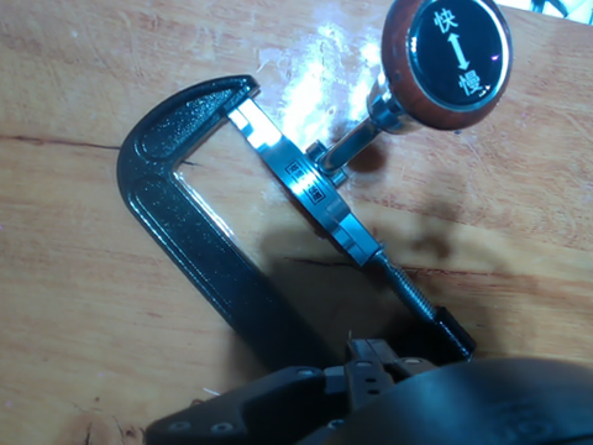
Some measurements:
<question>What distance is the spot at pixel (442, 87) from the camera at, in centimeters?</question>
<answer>Roughly 17.9 centimeters.</answer>
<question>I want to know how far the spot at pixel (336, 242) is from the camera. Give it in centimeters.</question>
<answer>Roughly 44.4 centimeters.</answer>
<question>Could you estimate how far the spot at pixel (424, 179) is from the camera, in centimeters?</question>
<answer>Roughly 43.9 centimeters.</answer>
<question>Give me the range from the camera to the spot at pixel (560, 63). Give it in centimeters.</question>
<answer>Roughly 43.1 centimeters.</answer>
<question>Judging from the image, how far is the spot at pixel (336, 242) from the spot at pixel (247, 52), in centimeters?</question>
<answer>Roughly 16.3 centimeters.</answer>
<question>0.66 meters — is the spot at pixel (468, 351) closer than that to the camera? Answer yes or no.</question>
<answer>Yes.</answer>
